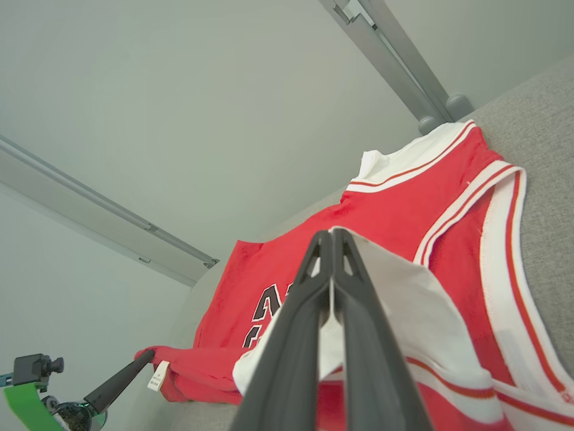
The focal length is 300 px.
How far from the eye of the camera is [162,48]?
1.962 feet

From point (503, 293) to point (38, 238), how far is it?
1.159m

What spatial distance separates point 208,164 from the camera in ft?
2.651

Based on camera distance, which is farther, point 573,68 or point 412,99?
point 412,99

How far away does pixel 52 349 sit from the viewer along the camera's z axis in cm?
84.8

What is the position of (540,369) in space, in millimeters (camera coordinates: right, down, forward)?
(110, 67, 112)

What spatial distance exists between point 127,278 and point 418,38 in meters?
1.050

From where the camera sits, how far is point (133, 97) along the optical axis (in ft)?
2.310

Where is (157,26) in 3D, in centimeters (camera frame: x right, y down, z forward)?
(-24.0, -35.3, 56.6)

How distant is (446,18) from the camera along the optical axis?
0.420m

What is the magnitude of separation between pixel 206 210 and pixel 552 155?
2.968 feet

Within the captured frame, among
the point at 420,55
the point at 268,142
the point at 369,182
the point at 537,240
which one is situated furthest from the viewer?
the point at 268,142

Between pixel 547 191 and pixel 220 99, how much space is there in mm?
622

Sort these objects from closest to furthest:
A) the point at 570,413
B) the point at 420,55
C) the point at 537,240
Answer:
the point at 570,413 < the point at 537,240 < the point at 420,55

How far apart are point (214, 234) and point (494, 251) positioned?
38.47 inches

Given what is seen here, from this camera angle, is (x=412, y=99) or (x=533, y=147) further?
(x=412, y=99)

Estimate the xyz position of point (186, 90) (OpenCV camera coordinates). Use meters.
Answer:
(-0.215, -0.269, 0.655)

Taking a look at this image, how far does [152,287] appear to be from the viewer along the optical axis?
3.441 ft

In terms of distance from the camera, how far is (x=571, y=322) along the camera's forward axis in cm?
11.6

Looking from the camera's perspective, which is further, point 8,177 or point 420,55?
point 8,177

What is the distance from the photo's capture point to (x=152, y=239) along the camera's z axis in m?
1.124

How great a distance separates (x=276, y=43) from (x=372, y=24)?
0.564 ft

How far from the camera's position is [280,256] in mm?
397
